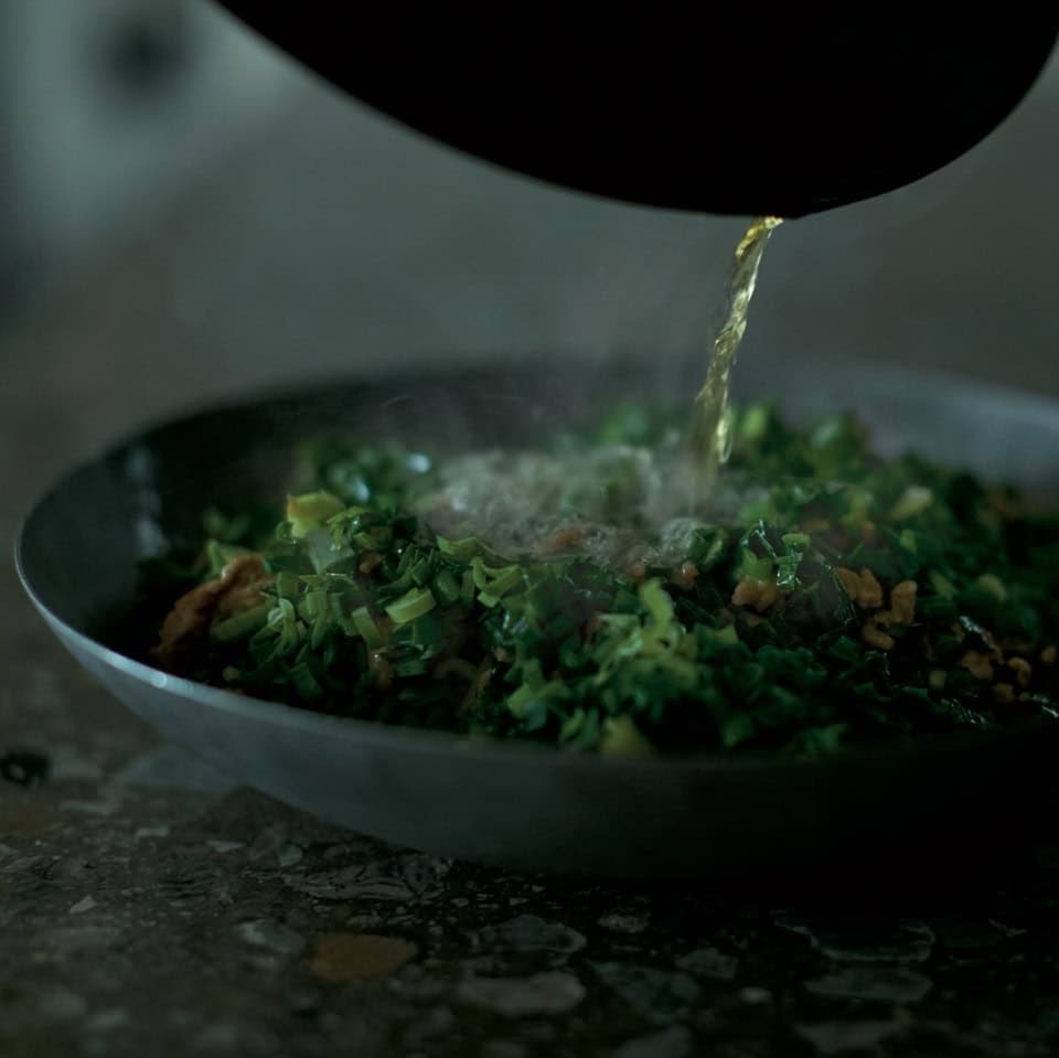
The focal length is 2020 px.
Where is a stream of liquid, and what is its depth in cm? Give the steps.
Pixel: (724, 360)
Endpoints: (697, 499), (759, 218)
Apparent span = sqrt((759 - 697)**2 + (499 - 218)**2) = 288 px
Real span ~ 6.5 cm
Distance from the camera = focal length * real span / apparent span = 2020 * 6.5 / 288 = 45.6 cm
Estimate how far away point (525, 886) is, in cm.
38.9
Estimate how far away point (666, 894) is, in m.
0.385
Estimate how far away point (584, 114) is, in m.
0.365
